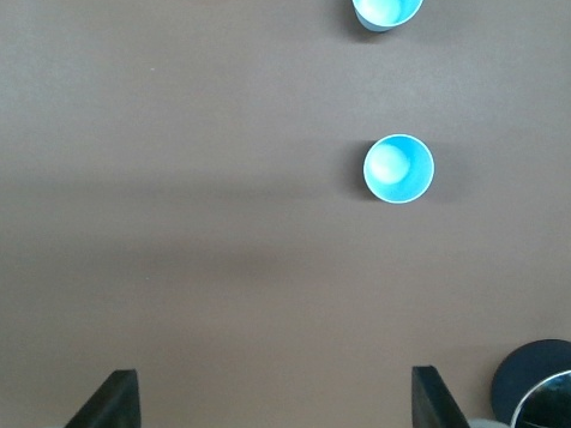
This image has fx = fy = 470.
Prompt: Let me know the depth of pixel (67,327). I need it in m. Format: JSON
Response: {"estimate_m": 0.675}

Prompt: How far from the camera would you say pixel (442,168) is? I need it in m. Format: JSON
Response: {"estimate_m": 0.580}

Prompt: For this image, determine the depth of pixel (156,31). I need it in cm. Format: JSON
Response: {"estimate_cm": 58.2}

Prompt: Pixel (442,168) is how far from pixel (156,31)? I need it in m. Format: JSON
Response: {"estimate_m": 0.398}

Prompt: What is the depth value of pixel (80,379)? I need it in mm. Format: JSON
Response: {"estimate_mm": 690}

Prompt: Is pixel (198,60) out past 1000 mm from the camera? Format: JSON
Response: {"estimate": false}

